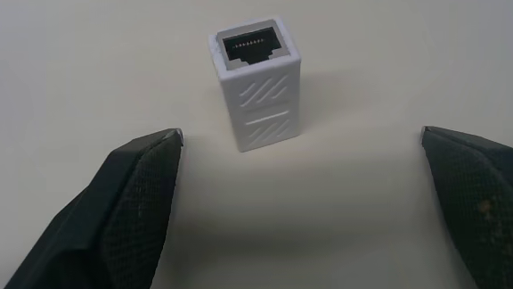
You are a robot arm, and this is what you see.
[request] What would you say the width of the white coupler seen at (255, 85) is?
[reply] Around 2.0 centimetres across.
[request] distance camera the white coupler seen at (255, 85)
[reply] 8.8 centimetres or so.
